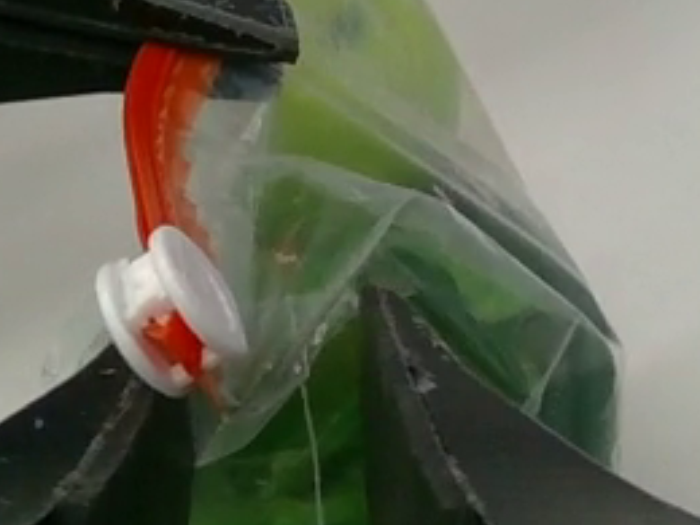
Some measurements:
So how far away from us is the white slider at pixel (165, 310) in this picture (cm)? About 11.5 cm.
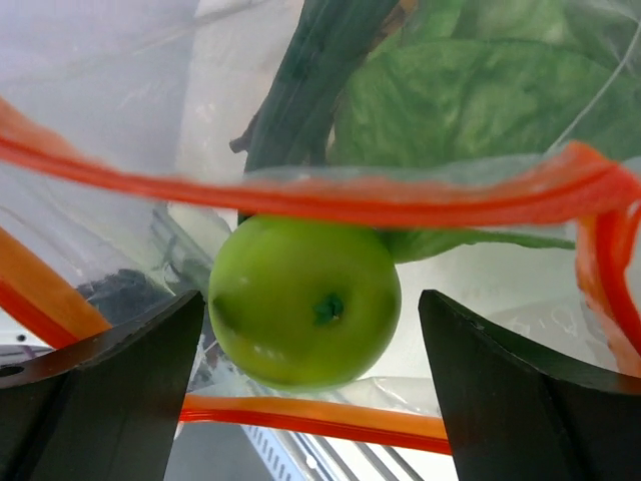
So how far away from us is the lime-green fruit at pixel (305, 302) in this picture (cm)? About 12.4 cm.
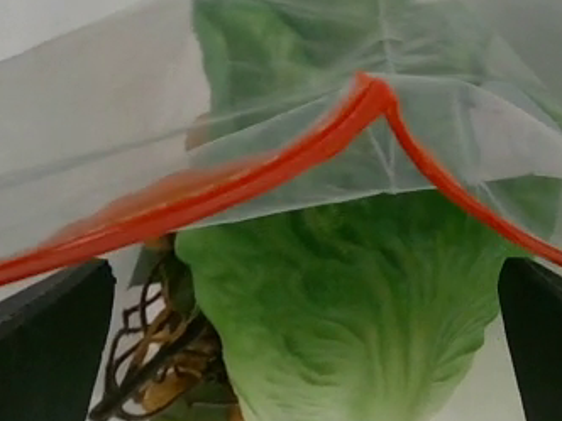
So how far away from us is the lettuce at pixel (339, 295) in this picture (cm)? About 19.0 cm.
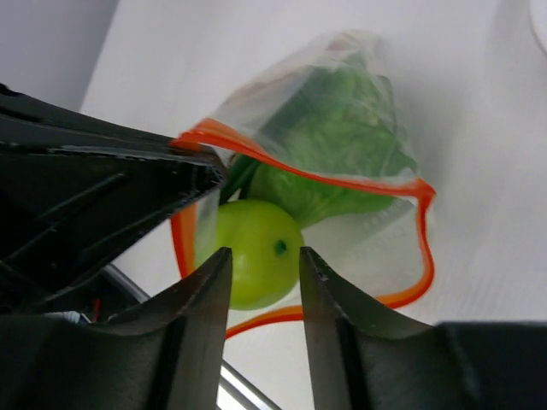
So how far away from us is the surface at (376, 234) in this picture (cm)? About 29.2 cm.
